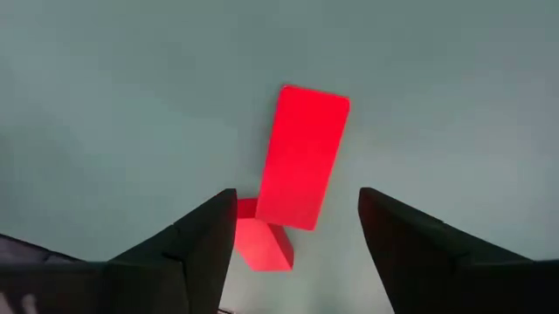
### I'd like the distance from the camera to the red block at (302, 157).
4.8 inches

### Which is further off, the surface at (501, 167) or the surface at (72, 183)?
the surface at (72, 183)

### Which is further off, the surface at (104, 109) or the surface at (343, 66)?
the surface at (104, 109)

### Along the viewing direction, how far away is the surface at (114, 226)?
8.6 inches

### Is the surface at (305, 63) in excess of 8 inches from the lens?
nope

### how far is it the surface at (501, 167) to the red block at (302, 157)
3.5 inches

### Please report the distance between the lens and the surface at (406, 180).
5.4 inches

